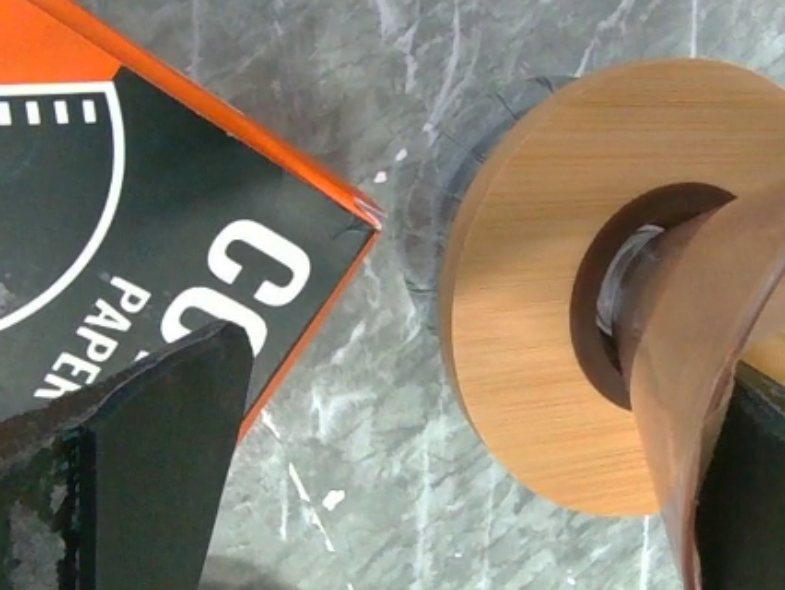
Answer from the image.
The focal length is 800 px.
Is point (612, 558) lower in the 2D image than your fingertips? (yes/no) Yes
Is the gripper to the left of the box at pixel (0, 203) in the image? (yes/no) No
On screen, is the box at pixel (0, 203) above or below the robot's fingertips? Above
